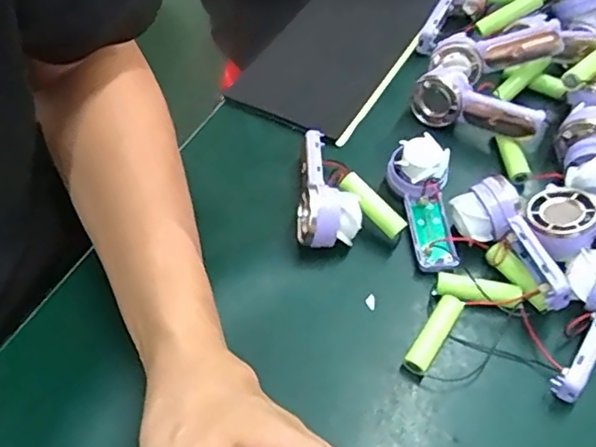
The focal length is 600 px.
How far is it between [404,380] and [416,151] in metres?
0.15

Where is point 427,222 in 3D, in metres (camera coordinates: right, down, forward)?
(0.086, 0.000, 0.403)

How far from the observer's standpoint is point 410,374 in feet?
1.13

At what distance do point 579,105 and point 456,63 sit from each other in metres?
0.09

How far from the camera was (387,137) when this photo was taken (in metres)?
0.47

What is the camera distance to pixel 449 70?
466mm

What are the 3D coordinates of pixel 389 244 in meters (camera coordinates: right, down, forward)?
(0.062, 0.014, 0.408)

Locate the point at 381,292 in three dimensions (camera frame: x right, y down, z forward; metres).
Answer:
(0.052, 0.044, 0.379)

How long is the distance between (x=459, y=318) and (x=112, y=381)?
0.21 metres

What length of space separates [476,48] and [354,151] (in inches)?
4.85

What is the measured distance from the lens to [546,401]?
0.34 meters

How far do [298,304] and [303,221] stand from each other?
5.7 cm

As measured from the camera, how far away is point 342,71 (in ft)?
1.94

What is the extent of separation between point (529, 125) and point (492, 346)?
0.555 feet

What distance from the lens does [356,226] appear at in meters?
0.38

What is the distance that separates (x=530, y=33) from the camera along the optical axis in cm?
47.9

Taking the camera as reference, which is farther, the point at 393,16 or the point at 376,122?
the point at 393,16

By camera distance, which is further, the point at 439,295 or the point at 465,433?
the point at 439,295

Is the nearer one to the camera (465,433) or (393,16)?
(465,433)

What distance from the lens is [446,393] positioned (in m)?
0.34

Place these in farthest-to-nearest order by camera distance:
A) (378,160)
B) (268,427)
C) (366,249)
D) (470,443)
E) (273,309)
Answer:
(378,160), (366,249), (273,309), (470,443), (268,427)

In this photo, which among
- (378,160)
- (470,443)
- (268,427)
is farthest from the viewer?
(378,160)

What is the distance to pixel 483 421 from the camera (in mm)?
332
